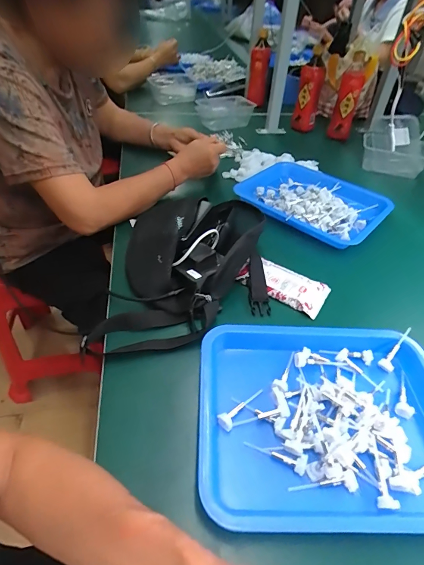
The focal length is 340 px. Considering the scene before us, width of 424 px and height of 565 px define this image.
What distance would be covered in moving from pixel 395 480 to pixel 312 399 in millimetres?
105

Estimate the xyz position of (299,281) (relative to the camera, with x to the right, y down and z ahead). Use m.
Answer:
(0.139, -0.002, 0.545)

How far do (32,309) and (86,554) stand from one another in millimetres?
1183

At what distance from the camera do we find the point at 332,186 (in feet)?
2.434

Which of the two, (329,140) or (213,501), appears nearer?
(213,501)

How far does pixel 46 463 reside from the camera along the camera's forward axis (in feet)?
0.992

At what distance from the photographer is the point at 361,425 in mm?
373

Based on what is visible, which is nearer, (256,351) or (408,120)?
(256,351)

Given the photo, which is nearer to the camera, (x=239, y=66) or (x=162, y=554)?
(x=162, y=554)

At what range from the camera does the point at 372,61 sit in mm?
1050

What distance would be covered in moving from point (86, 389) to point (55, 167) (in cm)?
91.3

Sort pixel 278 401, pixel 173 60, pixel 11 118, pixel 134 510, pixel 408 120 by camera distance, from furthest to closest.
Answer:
pixel 173 60 > pixel 408 120 > pixel 11 118 > pixel 278 401 > pixel 134 510

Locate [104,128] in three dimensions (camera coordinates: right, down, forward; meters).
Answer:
(-0.276, -0.397, 0.886)

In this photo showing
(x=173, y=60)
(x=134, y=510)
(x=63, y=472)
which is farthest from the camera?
(x=173, y=60)

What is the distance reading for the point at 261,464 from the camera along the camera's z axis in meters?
0.356

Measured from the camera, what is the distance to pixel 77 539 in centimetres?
26.5

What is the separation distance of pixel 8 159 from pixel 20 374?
29.72 inches

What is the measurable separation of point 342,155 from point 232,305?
727 millimetres

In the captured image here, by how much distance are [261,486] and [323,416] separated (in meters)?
0.104

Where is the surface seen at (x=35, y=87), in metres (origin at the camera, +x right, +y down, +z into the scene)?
(-0.280, -0.310, 0.546)

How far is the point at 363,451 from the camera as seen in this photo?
0.358 metres

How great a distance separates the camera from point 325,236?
0.639 meters

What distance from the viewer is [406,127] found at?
0.937m
